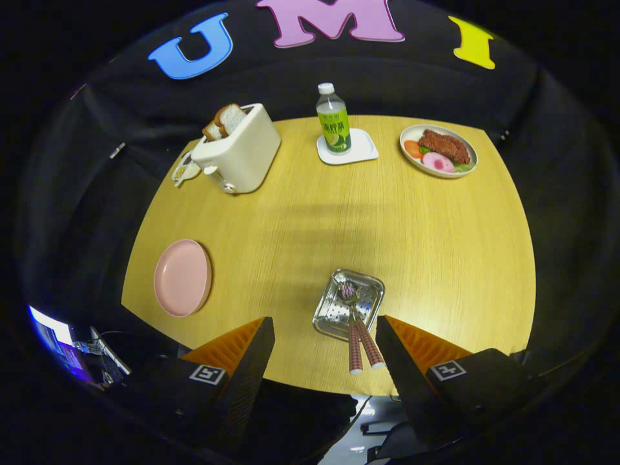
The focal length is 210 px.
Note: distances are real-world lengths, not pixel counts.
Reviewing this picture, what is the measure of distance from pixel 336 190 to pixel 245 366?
0.426 metres

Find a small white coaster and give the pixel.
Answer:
(362, 150)

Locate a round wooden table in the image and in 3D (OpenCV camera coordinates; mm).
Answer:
(437,258), at (228, 52, 328)

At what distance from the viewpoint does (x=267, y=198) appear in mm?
502

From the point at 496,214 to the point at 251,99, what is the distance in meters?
0.863

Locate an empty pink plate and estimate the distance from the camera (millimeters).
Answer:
(183, 276), 458 millimeters

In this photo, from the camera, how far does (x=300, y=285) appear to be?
0.381 metres

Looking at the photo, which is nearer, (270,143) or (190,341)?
(190,341)

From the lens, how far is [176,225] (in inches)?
22.16

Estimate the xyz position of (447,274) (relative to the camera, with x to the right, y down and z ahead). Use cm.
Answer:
(24.2, 8.3, 31.0)

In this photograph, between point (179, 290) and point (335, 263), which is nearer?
point (335, 263)

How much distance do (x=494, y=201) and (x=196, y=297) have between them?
2.389 feet

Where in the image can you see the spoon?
[354, 345]

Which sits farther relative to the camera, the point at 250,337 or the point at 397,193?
the point at 397,193

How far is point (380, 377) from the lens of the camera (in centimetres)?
26.2

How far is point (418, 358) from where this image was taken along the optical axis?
0.254 feet

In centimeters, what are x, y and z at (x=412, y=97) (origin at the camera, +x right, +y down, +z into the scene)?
(33.2, -53.8, 51.2)

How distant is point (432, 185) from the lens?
1.297 ft

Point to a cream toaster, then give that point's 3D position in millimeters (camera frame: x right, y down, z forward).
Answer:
(239,155), at (-156, -193, 416)

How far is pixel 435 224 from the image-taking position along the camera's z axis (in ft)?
1.168

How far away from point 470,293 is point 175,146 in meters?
1.381

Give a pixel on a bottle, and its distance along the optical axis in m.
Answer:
(333, 119), 0.386 m

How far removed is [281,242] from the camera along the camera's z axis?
0.434 meters
